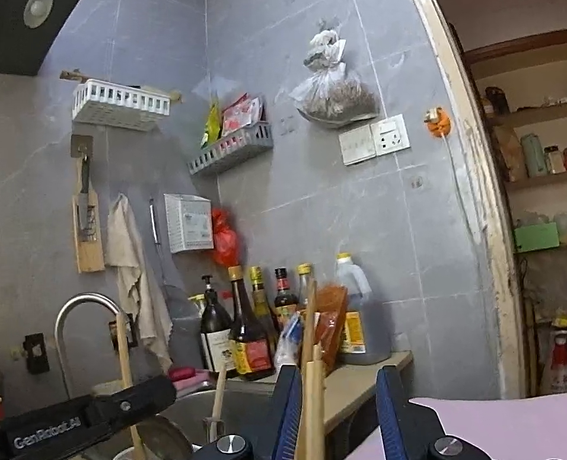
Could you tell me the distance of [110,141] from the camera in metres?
0.889

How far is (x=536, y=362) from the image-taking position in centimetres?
137.1

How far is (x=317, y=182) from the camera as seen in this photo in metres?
0.935

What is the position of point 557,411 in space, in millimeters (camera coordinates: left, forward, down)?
(-311, 291, 200)

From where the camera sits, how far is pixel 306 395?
15.7cm

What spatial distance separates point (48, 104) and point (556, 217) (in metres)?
2.191

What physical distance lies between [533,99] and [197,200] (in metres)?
1.907

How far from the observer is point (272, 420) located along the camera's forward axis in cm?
8.2

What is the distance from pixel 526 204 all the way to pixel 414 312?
56.27 inches

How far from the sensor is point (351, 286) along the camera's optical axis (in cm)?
78.3

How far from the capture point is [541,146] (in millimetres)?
1633

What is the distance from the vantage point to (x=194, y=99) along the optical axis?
116.1 cm

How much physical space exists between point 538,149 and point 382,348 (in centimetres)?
163.1

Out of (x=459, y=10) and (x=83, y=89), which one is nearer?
(x=83, y=89)

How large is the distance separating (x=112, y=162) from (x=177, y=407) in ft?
2.073

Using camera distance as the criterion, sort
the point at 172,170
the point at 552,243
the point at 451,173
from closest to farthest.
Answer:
the point at 451,173, the point at 172,170, the point at 552,243

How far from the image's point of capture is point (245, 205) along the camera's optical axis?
43.11 inches

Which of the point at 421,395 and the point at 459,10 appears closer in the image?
the point at 421,395

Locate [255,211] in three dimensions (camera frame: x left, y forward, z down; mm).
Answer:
(81, 1068, -55)

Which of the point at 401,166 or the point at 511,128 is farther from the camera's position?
the point at 511,128

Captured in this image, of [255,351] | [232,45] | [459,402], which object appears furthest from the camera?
[232,45]

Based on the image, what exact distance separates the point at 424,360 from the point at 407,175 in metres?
0.425

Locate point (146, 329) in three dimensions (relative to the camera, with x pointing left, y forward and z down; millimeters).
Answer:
(329, 794, 223)
